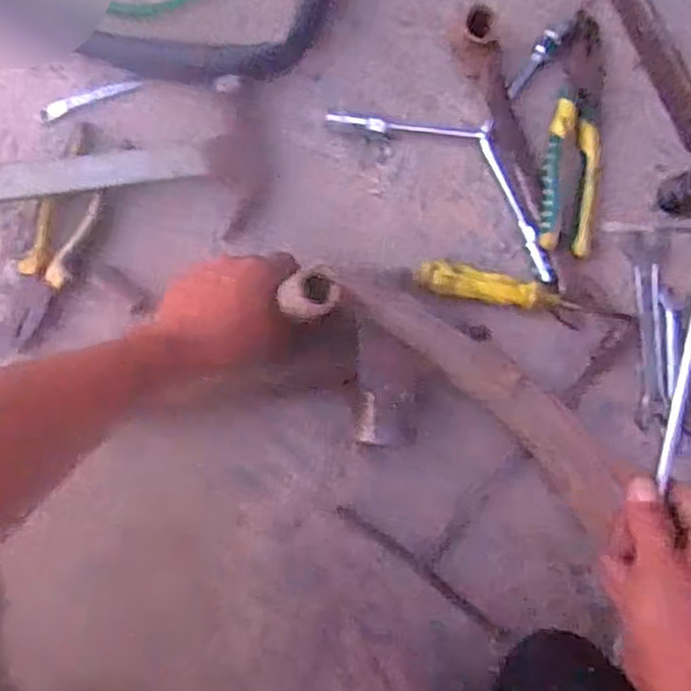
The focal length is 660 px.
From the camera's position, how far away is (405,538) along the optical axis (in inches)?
22.49

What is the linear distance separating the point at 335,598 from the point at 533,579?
0.569 feet

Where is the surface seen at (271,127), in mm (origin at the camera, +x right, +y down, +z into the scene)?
(-62, -182, 552)

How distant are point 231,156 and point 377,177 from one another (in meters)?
0.126

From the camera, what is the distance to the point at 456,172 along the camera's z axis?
57.7cm

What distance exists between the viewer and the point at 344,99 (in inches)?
22.18

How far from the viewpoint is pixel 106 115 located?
0.555m

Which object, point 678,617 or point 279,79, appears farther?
point 279,79

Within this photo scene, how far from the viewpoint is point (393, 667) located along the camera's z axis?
0.569 meters

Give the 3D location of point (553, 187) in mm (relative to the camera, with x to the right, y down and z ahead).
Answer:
(172, -131, 549)

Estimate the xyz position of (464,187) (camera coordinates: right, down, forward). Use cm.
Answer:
(10.3, -13.7, 57.8)

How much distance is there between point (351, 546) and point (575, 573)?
0.639 feet

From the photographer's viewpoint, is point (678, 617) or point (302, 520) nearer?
point (678, 617)

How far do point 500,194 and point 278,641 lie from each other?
1.418ft

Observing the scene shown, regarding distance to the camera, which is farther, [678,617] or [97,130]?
[97,130]

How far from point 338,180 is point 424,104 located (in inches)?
3.89

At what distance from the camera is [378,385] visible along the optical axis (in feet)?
1.779

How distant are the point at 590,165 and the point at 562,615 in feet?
1.277

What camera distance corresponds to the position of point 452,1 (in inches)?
22.47

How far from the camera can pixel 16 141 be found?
563mm

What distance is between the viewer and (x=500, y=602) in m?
0.574
